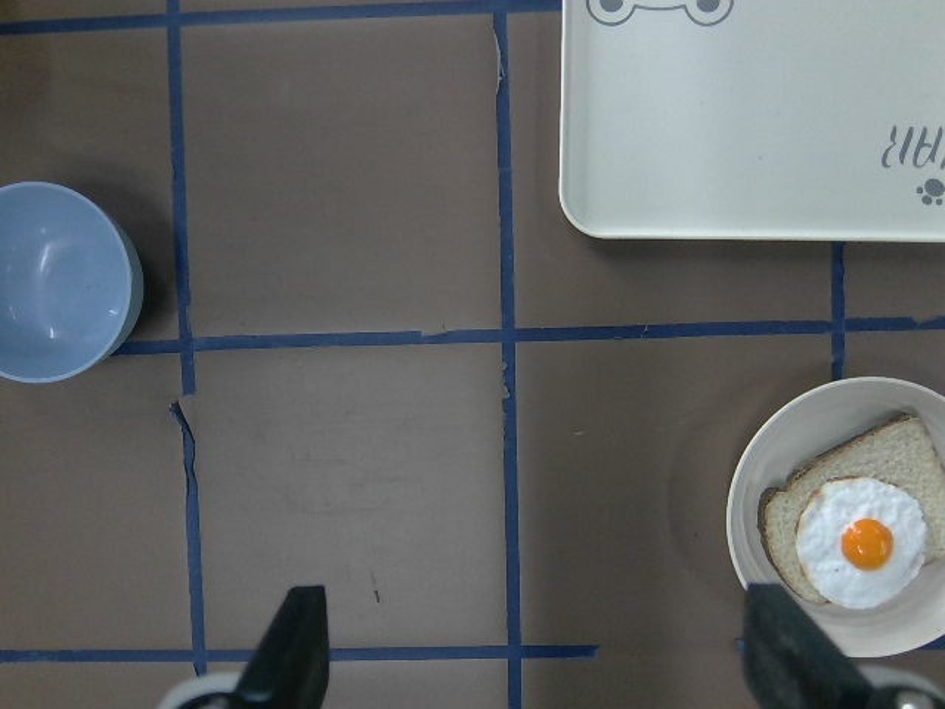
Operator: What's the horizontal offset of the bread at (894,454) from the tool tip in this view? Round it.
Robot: 11in right.
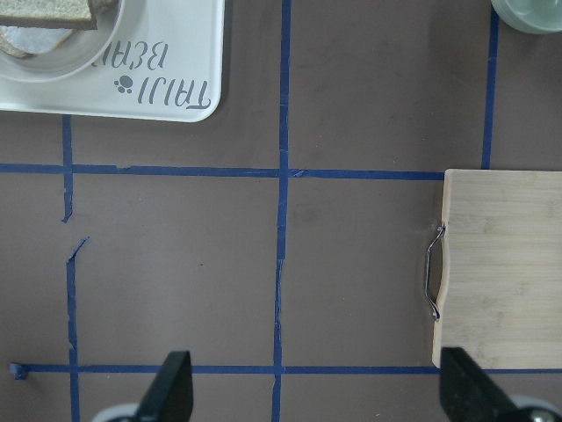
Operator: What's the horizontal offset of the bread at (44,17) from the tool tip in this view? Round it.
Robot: 10in left.
